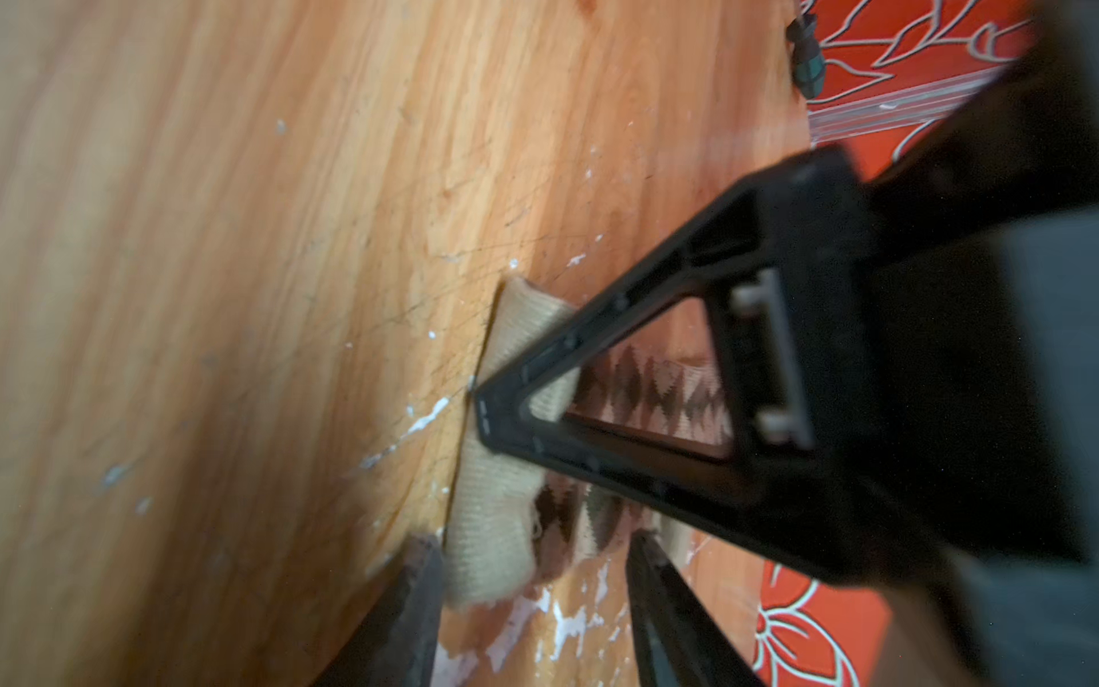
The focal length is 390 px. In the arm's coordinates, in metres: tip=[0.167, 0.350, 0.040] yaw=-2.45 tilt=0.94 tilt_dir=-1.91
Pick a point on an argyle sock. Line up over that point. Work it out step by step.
Argyle sock: at (494, 536)
Where the gripper would land: (490, 531)
Gap right in the image ≈ 0.001 m
Gap up in the image ≈ -0.002 m
Image right, in the arm's axes = (cos(yaw), sin(yaw)) = (cos(-2.45), sin(-2.45)) = (-0.770, -0.638)
Image up, in the arm's axes = (-sin(yaw), cos(yaw)) = (0.638, -0.770)
Move = gap right * image right + gap up * image up = 0.001 * (-0.770, -0.638) + (-0.002) * (0.638, -0.770) = (-0.002, 0.001) m
Goal = tip + move = (0.167, 0.350) + (-0.002, 0.001) = (0.165, 0.351) m
Distance to move = sqrt((-0.002)^2 + 0.001^2) = 0.002 m
Lined up to begin with (within 0.02 m)? 0.002 < 0.02, so yes
